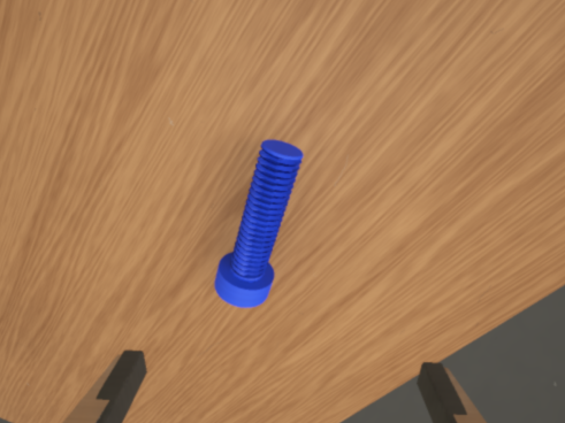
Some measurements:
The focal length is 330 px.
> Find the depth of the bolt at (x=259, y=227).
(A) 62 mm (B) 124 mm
(B) 124 mm
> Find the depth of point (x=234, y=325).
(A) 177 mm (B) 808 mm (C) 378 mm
(A) 177 mm
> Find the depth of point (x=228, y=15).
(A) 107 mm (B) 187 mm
(A) 107 mm
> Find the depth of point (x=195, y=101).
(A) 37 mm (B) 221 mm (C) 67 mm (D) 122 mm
(D) 122 mm
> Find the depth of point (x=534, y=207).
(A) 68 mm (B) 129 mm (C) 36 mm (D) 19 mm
(B) 129 mm
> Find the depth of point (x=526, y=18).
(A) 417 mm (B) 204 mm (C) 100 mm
(C) 100 mm
